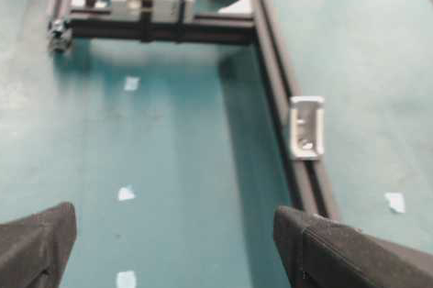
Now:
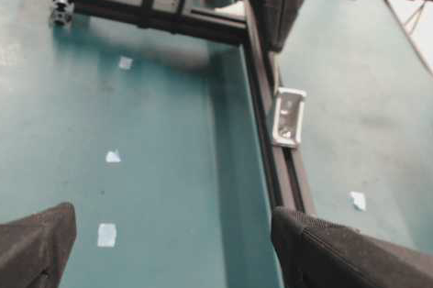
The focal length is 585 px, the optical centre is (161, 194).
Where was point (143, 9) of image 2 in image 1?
[142, 24]
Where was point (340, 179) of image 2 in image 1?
[374, 180]
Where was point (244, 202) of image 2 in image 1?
[270, 224]
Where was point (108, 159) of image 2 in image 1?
[121, 196]
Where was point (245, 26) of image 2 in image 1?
[252, 23]
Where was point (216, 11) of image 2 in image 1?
[220, 12]
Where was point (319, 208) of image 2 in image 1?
[349, 218]
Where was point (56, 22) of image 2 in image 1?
[56, 50]
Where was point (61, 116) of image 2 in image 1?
[68, 156]
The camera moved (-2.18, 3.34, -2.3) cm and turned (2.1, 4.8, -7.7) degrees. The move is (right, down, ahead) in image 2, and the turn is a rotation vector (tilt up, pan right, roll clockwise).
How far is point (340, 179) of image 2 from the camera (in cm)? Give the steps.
Same point in image 1: (374, 180)
Lens distortion: small
Without the rotation = (374, 180) rotated by (-2.1, -4.8, 7.7) degrees = (319, 226)
Disparity in y = 226 - 179 = 47 px
Pixels from centre = 226 - 194 = 32 px
Depth = (focal length · move down - pixels from centre · move ahead) / disparity = (585 · 3.34 - 32 · (-2.3)) / 47 = (1953.9 - (-73.6)) / 47 = 2027.5 / 47 = 43.1 cm
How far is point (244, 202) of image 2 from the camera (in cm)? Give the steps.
Same point in image 1: (270, 224)
Lens distortion: small
Without the rotation = (270, 224) rotated by (-2.1, -4.8, 7.7) degrees = (214, 256)
Disparity in y = 256 - 202 = 54 px
Pixels from centre = 256 - 194 = 62 px
Depth = (focal length · move down - pixels from centre · move ahead) / disparity = (585 · 3.34 - 62 · (-2.3)) / 54 = (1953.9 - (-142.6)) / 54 = 2096.5 / 54 = 38.8 cm
